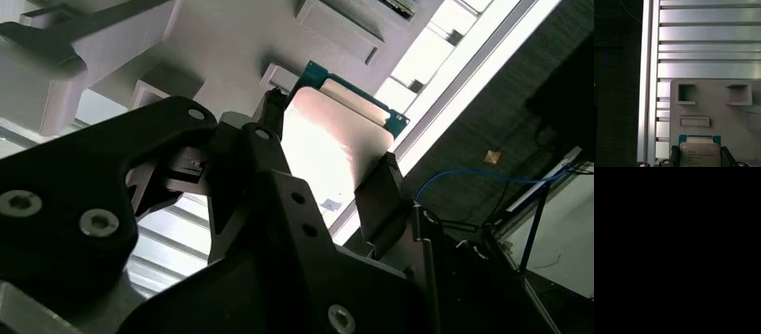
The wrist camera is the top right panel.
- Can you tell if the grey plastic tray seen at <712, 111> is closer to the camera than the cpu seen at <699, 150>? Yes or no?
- no
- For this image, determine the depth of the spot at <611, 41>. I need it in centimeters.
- 112.9cm or so.
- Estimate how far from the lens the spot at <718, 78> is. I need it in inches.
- It's about 10.8in away.
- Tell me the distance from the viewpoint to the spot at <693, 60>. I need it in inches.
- Maybe 11.1in.
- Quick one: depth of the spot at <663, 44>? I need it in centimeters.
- Roughly 29.0cm.
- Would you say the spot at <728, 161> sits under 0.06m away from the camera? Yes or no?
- no
